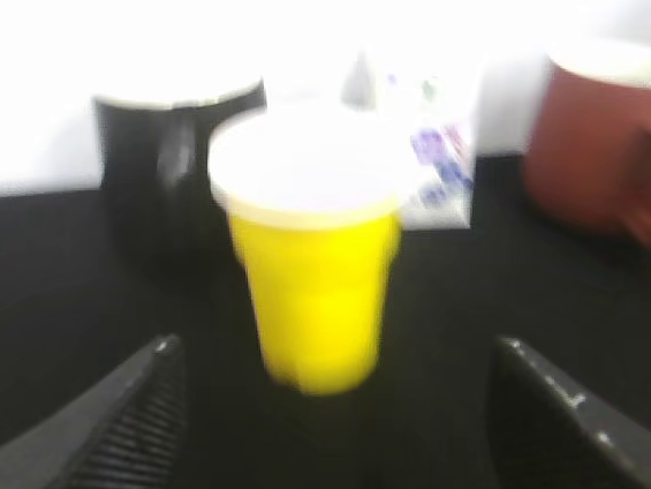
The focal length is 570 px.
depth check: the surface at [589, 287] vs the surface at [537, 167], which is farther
surface at [537, 167]
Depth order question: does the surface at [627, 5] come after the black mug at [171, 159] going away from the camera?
yes
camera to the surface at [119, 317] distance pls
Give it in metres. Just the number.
0.241
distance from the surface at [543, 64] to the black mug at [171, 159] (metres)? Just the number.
0.250
